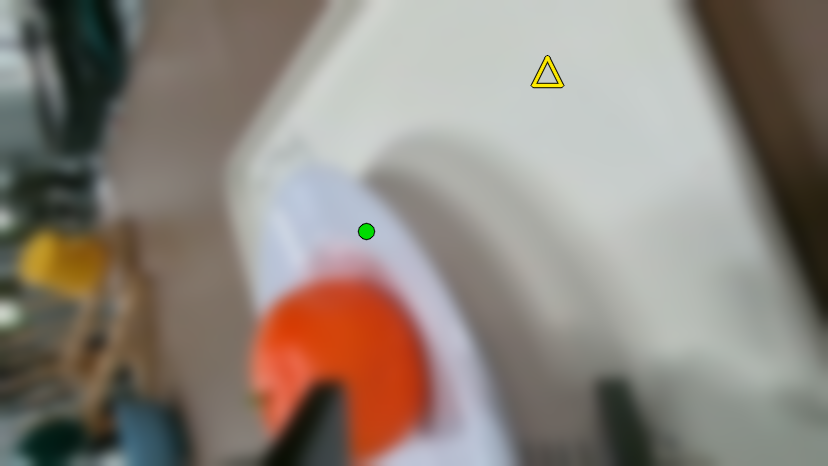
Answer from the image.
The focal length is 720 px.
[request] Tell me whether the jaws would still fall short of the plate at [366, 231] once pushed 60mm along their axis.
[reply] yes
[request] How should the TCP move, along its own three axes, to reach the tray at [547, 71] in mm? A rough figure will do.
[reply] right 20mm, up 77mm, forward 52mm
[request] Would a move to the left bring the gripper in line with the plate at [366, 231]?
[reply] yes
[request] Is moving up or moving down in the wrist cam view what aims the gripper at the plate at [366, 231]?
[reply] up
